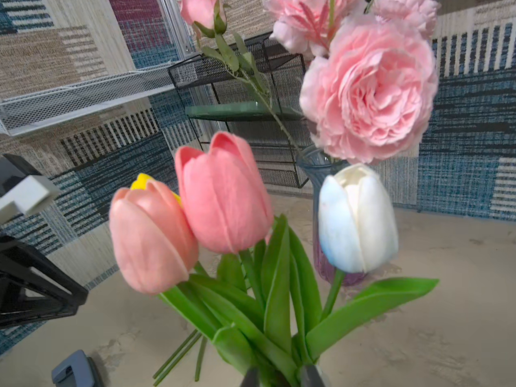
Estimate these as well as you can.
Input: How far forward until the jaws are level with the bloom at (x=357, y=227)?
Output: roughly 35 mm
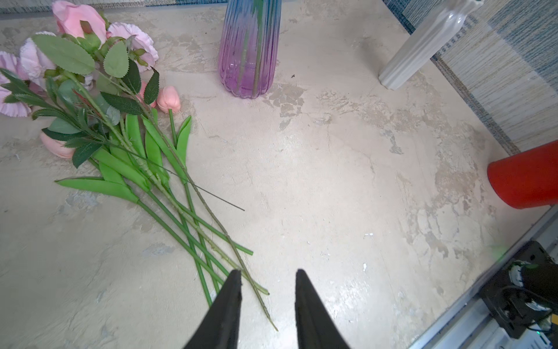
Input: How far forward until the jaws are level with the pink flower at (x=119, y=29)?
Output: roughly 289 mm
